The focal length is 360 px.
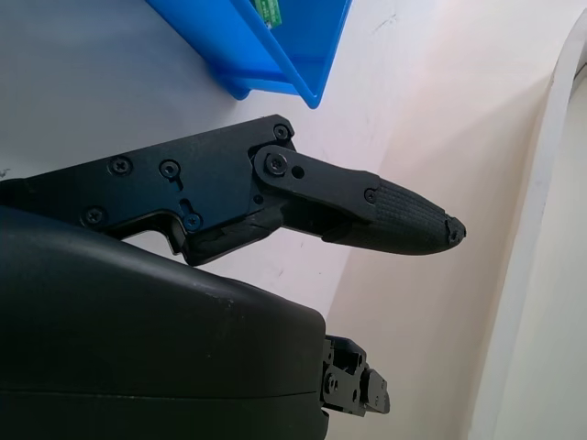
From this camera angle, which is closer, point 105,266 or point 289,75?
point 105,266

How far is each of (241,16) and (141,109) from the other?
0.09 m

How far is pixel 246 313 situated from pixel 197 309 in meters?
0.01

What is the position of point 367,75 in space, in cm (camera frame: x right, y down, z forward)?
(9.1, -19.9, 49.2)

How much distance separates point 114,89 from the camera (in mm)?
200

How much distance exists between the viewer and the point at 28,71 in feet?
0.54

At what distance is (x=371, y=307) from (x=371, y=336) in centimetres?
5.1

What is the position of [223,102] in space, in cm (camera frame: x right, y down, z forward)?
(-5.9, -9.0, 27.3)

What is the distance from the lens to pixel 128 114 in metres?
0.21

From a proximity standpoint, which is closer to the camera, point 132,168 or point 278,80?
point 132,168

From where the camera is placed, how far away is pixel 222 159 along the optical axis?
8.3 cm

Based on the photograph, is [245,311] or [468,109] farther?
[468,109]

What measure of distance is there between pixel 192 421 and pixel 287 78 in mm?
206

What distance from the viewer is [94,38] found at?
18.6 cm

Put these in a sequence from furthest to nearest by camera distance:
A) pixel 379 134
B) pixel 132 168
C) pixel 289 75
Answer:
pixel 379 134 > pixel 289 75 > pixel 132 168

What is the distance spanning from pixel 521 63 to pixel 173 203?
0.85 meters

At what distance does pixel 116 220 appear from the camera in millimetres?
72

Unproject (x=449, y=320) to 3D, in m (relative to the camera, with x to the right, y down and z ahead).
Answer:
(0.264, 0.177, 0.637)

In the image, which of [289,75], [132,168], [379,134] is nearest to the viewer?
[132,168]

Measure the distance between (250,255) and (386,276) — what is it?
14.28 inches

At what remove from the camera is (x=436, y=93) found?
0.74 metres

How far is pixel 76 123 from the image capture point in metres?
0.19

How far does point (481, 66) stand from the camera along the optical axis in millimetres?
727
